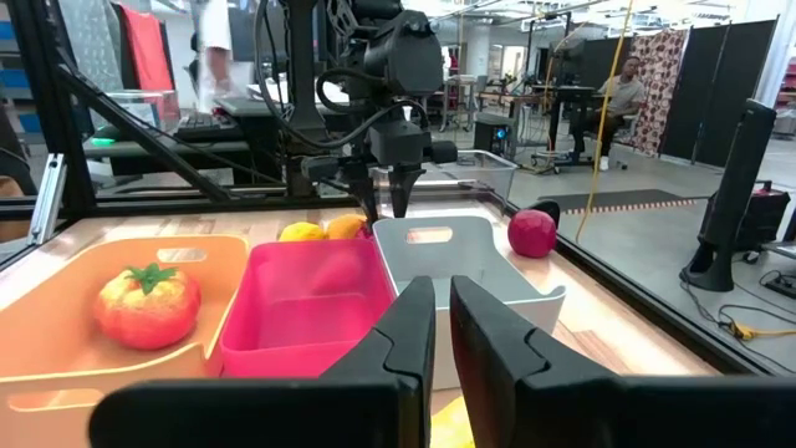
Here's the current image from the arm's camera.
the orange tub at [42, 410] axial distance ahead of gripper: 7.5 cm
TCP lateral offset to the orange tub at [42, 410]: 20.9 cm to the left
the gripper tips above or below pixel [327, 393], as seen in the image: above
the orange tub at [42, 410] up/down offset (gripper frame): 11.6 cm down
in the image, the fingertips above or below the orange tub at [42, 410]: above
